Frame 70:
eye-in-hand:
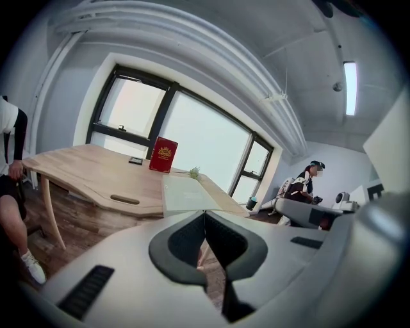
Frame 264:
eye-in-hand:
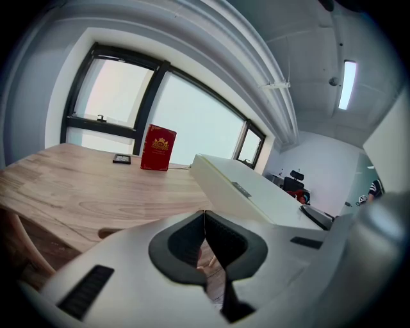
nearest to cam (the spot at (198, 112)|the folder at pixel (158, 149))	the folder at pixel (158, 149)
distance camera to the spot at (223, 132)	1.6 meters
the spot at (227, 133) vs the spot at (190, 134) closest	the spot at (190, 134)
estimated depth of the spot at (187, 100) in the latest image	1.1 meters
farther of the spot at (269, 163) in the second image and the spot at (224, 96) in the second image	the spot at (269, 163) in the second image
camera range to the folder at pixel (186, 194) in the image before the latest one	0.4 meters
